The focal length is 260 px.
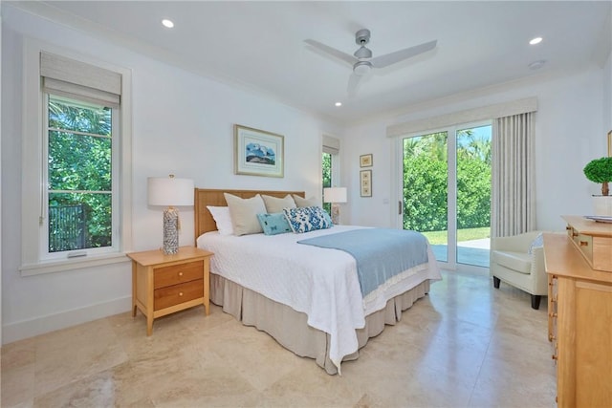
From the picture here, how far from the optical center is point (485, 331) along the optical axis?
7.19 feet

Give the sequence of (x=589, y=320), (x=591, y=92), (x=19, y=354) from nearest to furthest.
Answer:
1. (x=589, y=320)
2. (x=19, y=354)
3. (x=591, y=92)

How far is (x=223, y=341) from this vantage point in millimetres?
2076

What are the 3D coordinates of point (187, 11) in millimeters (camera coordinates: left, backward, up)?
(991, -2158, 1613)

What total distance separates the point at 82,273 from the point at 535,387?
11.7 ft

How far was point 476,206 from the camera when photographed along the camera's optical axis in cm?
385

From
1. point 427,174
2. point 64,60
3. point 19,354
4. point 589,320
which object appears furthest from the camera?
point 427,174

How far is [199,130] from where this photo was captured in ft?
10.4

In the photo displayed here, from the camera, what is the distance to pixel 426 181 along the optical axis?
4344 millimetres

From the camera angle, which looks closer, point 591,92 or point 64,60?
point 64,60

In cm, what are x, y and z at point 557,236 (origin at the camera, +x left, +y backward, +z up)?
(-200, -205, -26)

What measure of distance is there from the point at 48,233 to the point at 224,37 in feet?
7.89

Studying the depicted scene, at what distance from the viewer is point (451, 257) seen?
13.4 ft

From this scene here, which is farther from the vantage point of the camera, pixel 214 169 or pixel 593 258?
pixel 214 169

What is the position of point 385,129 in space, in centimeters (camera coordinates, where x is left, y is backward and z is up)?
(-147, -475, 138)

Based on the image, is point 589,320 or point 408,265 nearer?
point 589,320

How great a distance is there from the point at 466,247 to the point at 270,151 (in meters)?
3.38

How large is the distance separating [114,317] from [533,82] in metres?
5.53

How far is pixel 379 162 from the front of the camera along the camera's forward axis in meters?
4.85

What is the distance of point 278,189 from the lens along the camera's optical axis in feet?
13.5

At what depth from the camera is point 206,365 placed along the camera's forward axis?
1771mm

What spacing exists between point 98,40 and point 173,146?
3.67 feet

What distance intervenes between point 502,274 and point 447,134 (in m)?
2.21
